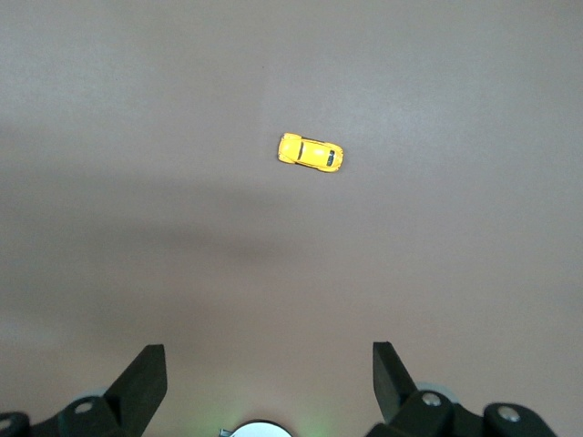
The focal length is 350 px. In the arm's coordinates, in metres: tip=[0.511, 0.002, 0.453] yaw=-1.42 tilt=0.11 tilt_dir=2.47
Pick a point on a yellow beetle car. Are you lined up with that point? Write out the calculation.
Yellow beetle car: pixel (314, 154)
Spot straight below the gripper: (305, 205)
Gap right in the picture: about 0.017 m
Gap up in the picture: about 0.086 m
Picture right, in the arm's axes = (cos(yaw), sin(yaw)) = (cos(-1.42), sin(-1.42)) = (0.150, -0.989)
Picture up, in the arm's axes = (-sin(yaw), cos(yaw)) = (0.989, 0.150)
Move = gap right * picture right + gap up * picture up = 0.017 * (0.150, -0.989) + 0.086 * (0.989, 0.150) = (0.088, -0.004) m
New position = tip + move = (0.511, 0.002) + (0.088, -0.004) = (0.599, -0.002) m
Distance to move = sqrt(0.088^2 + (-0.004)^2) = 0.088 m
Lined up (within 0.02 m)? 0.088 >= 0.02, so no
